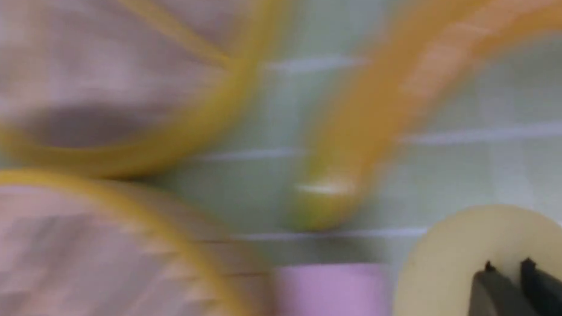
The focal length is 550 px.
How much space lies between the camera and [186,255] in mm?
198

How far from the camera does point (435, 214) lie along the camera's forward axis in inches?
9.16

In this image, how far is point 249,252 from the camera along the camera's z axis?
0.250m

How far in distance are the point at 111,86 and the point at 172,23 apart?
1.63 inches

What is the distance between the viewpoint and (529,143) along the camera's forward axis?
0.225m

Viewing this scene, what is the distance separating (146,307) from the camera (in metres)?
0.236

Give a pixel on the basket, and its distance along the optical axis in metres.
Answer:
(78,254), 0.252 metres

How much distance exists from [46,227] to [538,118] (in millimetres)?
224

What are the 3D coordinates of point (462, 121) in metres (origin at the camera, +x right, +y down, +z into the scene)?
(0.078, -0.016, 0.234)

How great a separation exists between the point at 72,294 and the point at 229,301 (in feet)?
0.327

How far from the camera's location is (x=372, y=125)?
21.9 cm

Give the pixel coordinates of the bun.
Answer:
[439, 290]

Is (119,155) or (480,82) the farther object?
(119,155)

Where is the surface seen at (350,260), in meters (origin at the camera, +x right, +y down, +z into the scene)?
(0.031, 0.046, 0.242)

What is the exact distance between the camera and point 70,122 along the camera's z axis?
0.267 m

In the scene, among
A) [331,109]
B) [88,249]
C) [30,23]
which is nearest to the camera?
[331,109]

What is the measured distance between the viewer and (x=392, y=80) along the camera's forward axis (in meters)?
0.215

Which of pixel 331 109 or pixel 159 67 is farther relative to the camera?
pixel 159 67
